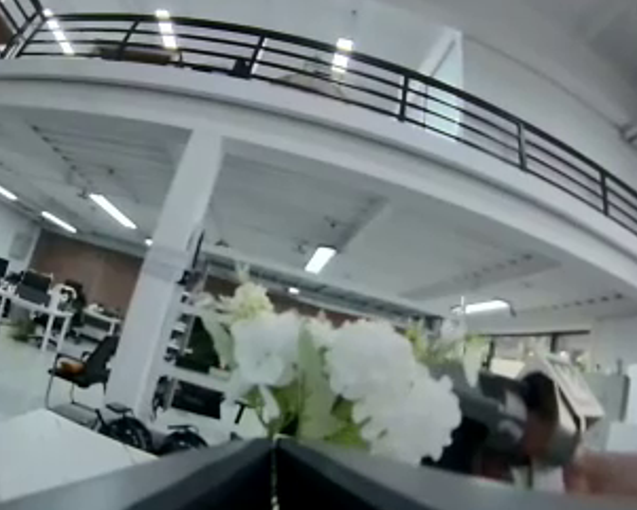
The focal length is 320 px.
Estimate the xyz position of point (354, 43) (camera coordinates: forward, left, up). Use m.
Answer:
(5.348, -0.732, 3.818)

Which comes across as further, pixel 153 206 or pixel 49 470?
pixel 153 206

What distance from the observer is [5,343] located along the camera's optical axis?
376.5cm

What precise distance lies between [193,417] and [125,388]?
1.091 meters

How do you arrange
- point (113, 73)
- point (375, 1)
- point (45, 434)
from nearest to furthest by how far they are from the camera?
1. point (45, 434)
2. point (113, 73)
3. point (375, 1)

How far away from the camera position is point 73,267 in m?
5.451

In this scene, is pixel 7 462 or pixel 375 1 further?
pixel 375 1

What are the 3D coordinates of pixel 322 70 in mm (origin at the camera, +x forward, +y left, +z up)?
(3052, -81, 1858)

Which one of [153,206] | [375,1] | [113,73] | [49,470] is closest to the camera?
[49,470]

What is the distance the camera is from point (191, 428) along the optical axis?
1.589 m

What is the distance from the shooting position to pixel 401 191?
248.2 centimetres

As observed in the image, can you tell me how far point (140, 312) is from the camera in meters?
1.750

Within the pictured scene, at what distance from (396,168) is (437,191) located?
0.362m

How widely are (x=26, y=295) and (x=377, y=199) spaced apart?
593.3cm

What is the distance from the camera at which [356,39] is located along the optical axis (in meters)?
5.247

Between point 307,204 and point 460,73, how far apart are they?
8.100 ft

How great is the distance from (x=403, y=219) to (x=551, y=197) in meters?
1.560

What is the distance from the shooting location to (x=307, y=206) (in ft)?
12.377

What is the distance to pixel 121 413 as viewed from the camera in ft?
4.789

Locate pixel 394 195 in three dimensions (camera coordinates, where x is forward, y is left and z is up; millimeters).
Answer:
(2562, -609, 475)

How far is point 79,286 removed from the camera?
17.522 feet

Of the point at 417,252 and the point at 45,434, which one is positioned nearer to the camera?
the point at 45,434

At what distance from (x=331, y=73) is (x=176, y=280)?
99.90 inches
